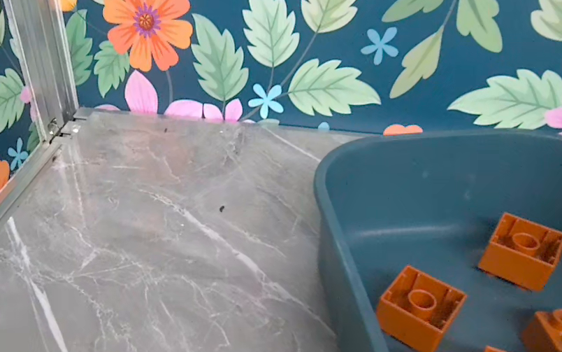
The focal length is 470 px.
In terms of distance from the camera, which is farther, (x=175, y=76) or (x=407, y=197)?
(x=175, y=76)

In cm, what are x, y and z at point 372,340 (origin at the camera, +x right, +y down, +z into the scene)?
(3.3, 5.9, 18.6)

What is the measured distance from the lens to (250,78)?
17.89 inches

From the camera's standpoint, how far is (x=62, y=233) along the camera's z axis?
0.317 metres

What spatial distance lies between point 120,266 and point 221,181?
11.2cm

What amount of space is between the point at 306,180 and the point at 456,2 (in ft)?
0.537

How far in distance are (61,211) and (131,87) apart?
0.569 ft

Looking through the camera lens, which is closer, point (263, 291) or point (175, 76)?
point (263, 291)

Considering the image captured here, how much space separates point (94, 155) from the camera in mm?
406

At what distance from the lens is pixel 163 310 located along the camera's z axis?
0.871 feet

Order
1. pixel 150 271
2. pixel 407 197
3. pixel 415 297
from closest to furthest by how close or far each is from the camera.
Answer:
pixel 415 297 < pixel 150 271 < pixel 407 197

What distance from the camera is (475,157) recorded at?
31.2 centimetres

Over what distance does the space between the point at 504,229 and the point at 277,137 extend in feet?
0.603

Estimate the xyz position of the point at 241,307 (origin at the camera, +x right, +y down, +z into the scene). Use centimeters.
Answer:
(-2.4, 7.3, 27.4)

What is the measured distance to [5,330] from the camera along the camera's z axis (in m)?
0.246

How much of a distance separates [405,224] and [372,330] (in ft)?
0.490

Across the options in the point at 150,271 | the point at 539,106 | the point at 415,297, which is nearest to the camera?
the point at 415,297

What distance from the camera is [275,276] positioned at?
29.9 cm

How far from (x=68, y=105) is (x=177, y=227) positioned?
238mm

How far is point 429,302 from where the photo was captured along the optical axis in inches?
10.51

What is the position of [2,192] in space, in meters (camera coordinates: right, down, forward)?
(-0.243, 0.011, 0.368)

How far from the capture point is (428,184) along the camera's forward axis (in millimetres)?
316

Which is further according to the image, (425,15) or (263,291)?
(425,15)
